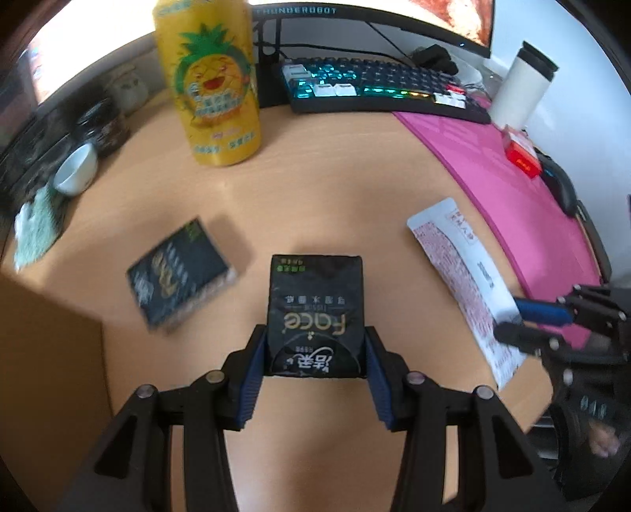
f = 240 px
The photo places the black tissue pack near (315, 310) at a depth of 4.2 inches.
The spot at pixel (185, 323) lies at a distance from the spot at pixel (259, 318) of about 1.9 inches.
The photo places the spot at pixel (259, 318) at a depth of 5.3 inches.
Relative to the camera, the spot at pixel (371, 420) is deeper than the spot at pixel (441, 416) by 2.3 inches.
